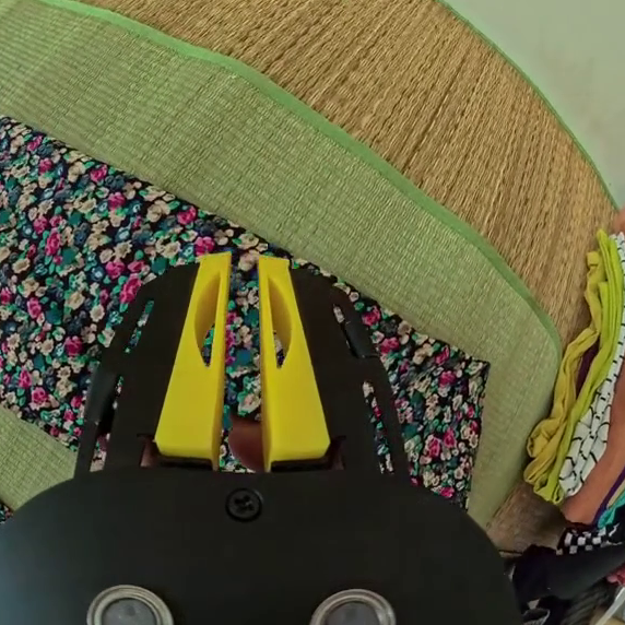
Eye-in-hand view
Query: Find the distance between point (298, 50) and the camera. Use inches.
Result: about 7.9 in
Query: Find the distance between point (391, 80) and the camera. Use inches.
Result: about 8.7 in
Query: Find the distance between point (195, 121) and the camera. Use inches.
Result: about 7.4 in
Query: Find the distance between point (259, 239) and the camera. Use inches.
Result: about 7.9 in
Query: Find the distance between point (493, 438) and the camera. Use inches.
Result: about 10.8 in
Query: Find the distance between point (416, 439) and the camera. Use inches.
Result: about 8.8 in
